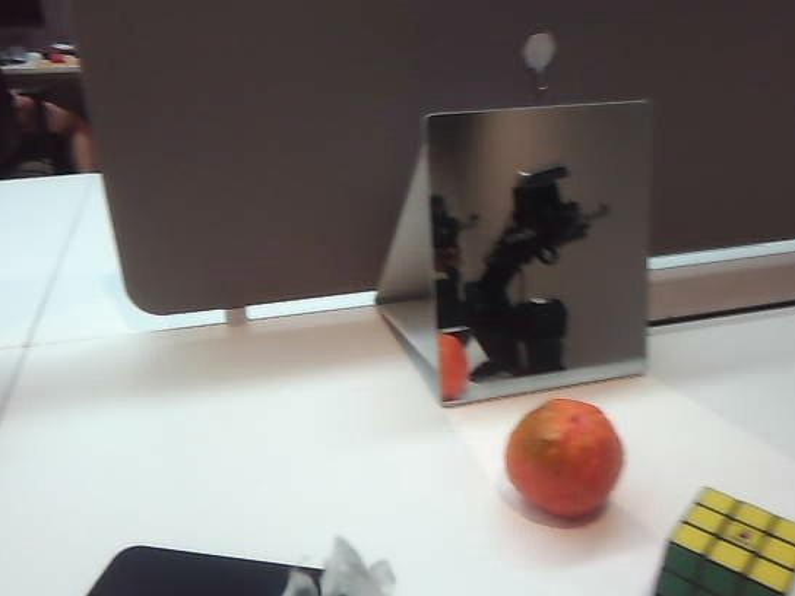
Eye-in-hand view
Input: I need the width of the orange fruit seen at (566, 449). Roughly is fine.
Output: 70 mm.
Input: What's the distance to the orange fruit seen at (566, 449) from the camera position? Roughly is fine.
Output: 405 mm.
